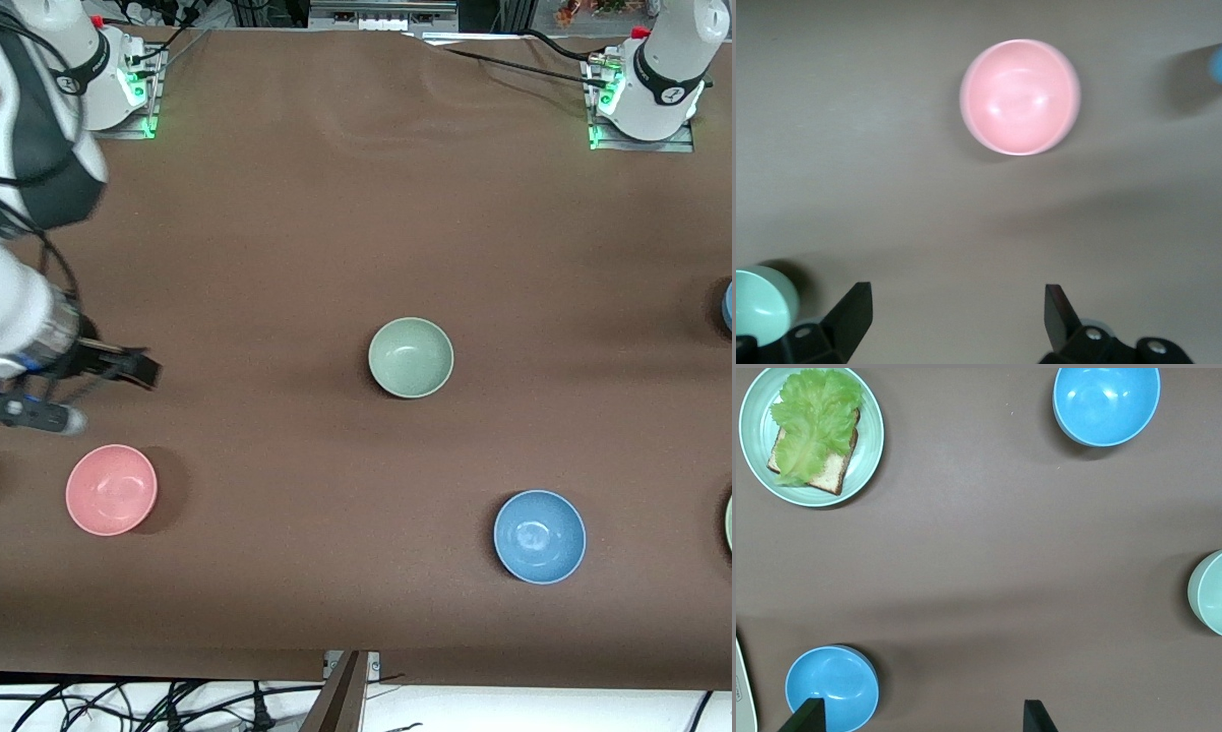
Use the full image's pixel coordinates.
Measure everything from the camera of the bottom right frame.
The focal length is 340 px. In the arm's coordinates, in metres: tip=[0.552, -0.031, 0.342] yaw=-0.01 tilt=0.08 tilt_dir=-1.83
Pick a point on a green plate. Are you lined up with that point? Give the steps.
Green plate: pixel (869, 454)
Going straight down, the gripper lands at: (944, 582)
Error right in the picture ≈ -0.104 m
Error up in the picture ≈ 0.189 m
Picture right, in the arm's axes = (cos(yaw), sin(yaw)) = (cos(-0.01), sin(-0.01)) = (1.000, -0.010)
Picture up, in the arm's axes = (-sin(yaw), cos(yaw)) = (0.010, 1.000)
Move = error right × picture right + error up × picture up = -0.104 × (1.000, -0.010) + 0.189 × (0.010, 1.000) = (-0.102, 0.190) m
New position = tip + move = (0.552, -0.031) + (-0.102, 0.190) = (0.450, 0.159) m
Distance to move = √((-0.102)² + 0.190²) = 0.216 m
Lined up (within 0.02 m)? 0.216 ≥ 0.02, so no
